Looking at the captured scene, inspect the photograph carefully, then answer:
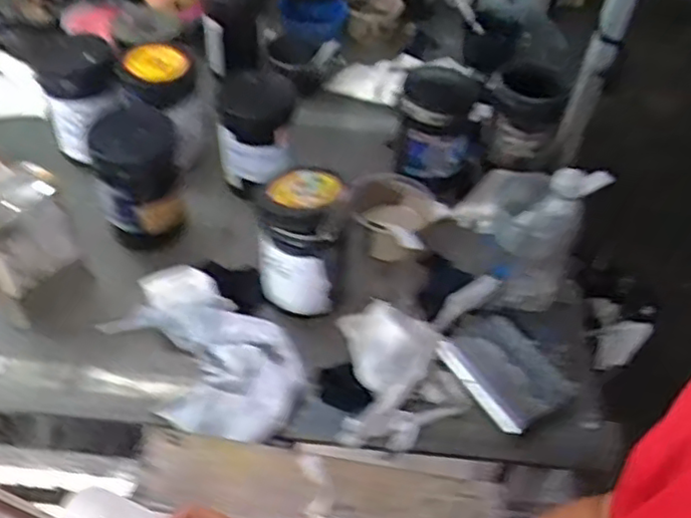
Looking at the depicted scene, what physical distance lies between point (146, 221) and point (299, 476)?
1.291 ft

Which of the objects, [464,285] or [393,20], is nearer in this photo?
[464,285]

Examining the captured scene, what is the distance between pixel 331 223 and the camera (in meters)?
0.698

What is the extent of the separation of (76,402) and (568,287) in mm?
609

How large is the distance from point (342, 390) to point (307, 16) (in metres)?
0.697

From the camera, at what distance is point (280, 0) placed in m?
1.143

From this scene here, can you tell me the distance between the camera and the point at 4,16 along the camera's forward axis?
1174 millimetres

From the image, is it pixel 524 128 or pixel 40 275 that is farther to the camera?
pixel 524 128

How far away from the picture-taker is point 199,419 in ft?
2.432

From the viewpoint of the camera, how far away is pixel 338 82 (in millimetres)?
1137

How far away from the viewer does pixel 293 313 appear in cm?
83.4

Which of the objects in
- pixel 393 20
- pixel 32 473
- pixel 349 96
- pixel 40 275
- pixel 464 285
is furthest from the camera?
pixel 393 20

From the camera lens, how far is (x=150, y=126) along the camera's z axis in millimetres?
833

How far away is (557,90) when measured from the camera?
0.954 m

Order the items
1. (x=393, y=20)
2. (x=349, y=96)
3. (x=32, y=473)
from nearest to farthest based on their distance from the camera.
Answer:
(x=32, y=473)
(x=349, y=96)
(x=393, y=20)

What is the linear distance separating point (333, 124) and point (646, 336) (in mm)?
769

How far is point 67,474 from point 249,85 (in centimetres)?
62.7

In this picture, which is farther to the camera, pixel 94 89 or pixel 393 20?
pixel 393 20

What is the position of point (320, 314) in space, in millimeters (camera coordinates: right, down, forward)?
(-31, 70, 832)

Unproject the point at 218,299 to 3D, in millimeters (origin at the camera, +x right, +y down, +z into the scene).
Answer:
(-156, 50, 819)

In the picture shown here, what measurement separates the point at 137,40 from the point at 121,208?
263 mm

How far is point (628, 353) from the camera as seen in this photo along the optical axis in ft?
4.467

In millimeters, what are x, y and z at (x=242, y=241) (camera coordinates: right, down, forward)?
(-142, -24, 921)
